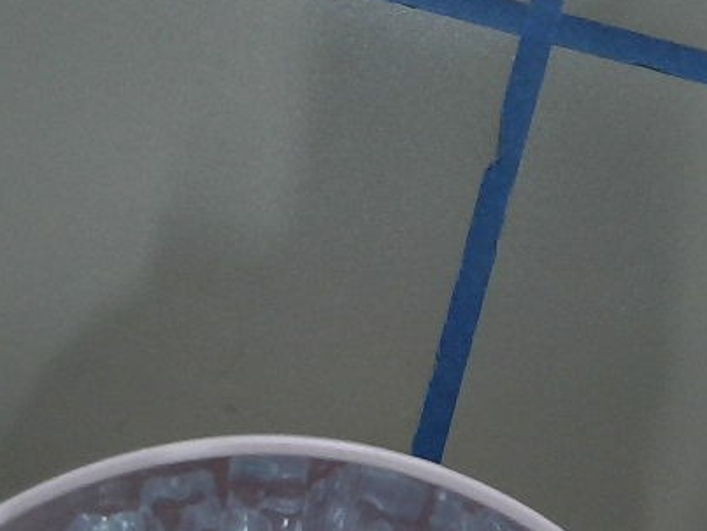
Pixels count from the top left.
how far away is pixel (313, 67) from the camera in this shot 0.251 metres
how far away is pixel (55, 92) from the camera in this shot 0.247 metres
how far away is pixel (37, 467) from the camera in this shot 0.245 metres
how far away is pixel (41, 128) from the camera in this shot 0.247 metres
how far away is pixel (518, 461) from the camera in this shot 0.252 metres
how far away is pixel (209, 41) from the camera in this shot 0.250 metres
